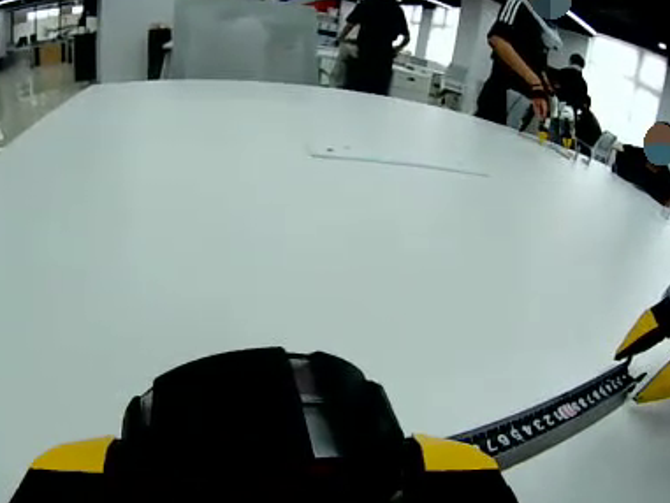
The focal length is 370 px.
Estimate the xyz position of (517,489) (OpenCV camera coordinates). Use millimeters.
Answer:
(101, 119, 147)

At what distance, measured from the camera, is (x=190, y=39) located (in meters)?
0.88

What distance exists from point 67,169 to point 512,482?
482 mm

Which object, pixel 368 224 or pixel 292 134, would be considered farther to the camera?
pixel 292 134

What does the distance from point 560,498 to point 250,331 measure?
0.21 m

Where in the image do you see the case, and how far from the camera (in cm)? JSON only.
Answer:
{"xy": [262, 435], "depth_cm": 7.0}

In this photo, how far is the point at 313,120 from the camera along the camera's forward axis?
0.64m

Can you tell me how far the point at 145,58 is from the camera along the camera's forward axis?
353.3 centimetres

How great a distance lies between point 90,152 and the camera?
38.3 cm

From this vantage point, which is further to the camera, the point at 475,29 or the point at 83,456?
the point at 475,29

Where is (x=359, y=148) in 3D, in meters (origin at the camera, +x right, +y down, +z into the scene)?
(0.039, -0.154, 0.545)

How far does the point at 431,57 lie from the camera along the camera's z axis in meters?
5.63

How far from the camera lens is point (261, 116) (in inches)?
24.00

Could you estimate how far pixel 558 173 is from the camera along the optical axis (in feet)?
2.73

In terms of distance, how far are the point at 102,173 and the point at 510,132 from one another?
1.26 m

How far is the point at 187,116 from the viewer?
551 mm

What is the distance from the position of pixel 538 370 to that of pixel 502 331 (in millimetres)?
42
